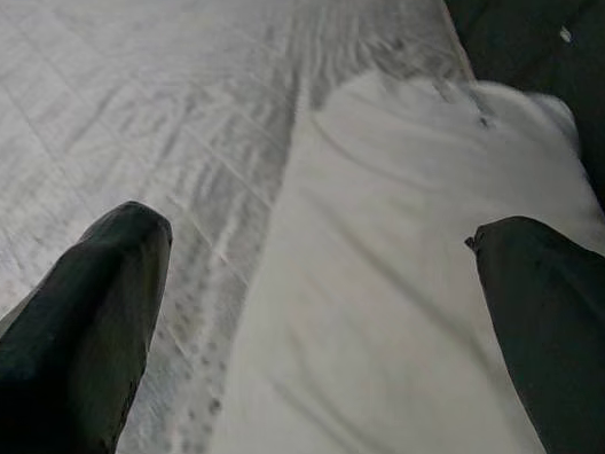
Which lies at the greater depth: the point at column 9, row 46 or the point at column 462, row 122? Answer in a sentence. The point at column 9, row 46 is deeper.
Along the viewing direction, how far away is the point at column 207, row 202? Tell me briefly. Roughly 61.6 centimeters.
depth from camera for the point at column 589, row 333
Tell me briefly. About 7.0 centimeters.
